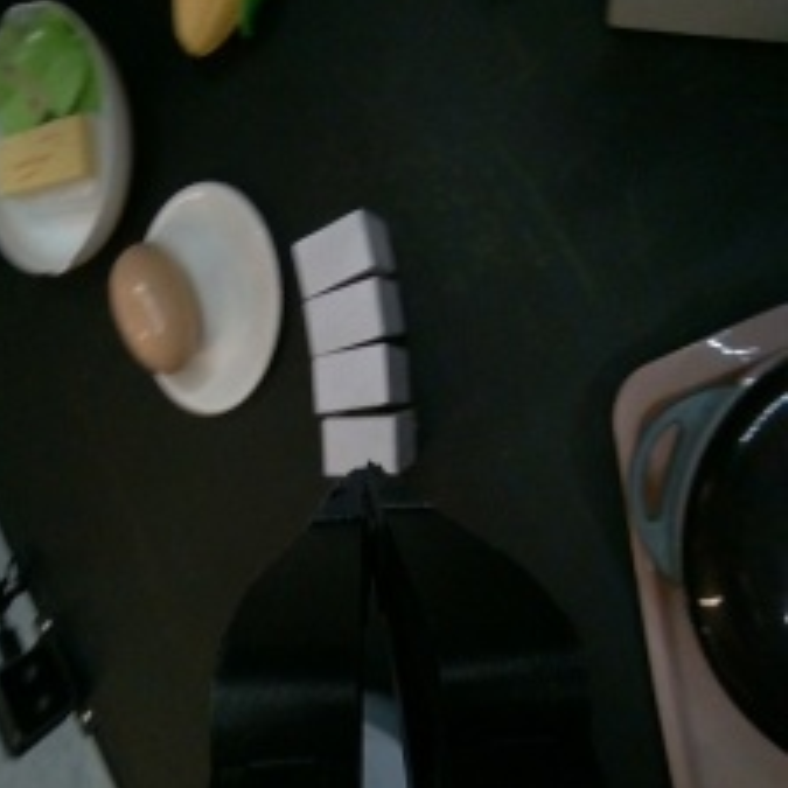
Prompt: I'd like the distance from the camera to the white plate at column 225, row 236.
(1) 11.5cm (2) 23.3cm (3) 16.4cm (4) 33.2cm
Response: 4

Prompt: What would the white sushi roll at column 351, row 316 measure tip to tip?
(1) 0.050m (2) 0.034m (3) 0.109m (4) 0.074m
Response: 1

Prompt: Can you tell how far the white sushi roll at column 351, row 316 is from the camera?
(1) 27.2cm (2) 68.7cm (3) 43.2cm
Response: 1

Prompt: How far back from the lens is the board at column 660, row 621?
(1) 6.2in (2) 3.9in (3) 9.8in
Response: 3

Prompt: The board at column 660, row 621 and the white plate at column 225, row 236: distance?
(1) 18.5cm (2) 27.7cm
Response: 2

